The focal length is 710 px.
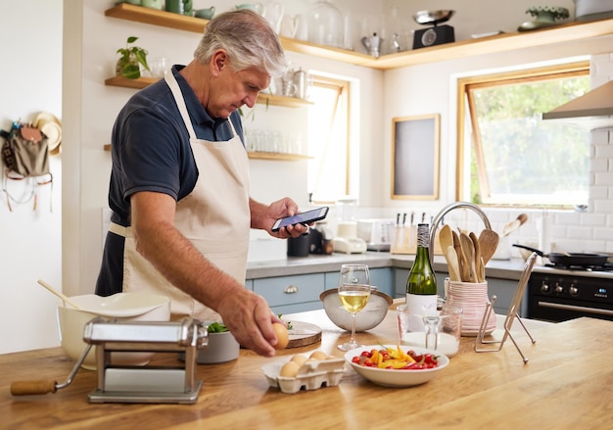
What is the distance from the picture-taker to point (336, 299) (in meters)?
2.30

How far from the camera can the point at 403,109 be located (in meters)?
5.78

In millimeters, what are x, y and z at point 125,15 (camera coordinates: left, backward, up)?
(1018, -4023, 1125)

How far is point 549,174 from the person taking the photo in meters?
5.06

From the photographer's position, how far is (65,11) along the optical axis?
410 cm

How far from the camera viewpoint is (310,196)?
540cm

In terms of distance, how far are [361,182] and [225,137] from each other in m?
3.27

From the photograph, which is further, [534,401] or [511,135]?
[511,135]

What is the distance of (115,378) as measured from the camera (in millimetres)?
1529

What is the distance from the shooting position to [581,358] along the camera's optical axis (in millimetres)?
2023

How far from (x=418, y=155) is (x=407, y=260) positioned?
119cm

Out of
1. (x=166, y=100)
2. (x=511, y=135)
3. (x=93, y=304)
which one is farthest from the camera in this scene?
(x=511, y=135)

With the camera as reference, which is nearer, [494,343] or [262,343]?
[262,343]

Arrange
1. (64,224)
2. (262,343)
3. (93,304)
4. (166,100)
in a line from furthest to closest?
(64,224)
(166,100)
(93,304)
(262,343)

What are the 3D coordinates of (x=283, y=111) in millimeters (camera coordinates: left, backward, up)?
(161, -4992, 726)

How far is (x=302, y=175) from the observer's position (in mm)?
5148

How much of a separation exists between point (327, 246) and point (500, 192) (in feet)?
4.56

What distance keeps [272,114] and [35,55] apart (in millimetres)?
2222

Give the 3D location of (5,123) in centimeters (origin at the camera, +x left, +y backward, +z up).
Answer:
(235, -557, 71)

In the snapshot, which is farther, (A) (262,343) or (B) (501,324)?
(B) (501,324)

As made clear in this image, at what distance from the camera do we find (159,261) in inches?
71.3

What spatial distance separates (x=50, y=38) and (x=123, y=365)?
16.0 ft

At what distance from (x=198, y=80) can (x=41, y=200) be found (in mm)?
3871
